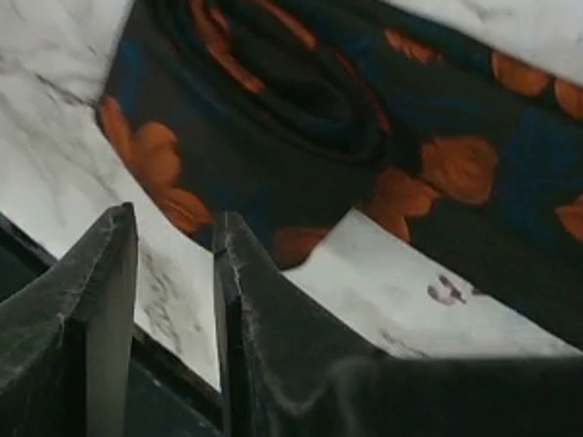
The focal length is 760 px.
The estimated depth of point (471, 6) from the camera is 18.9 cm.
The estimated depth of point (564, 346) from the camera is 20.8 cm.
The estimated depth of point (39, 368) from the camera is 8.2 cm.
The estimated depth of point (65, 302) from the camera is 9.7 cm.
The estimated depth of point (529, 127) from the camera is 18.0 cm.
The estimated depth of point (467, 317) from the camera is 21.8 cm.
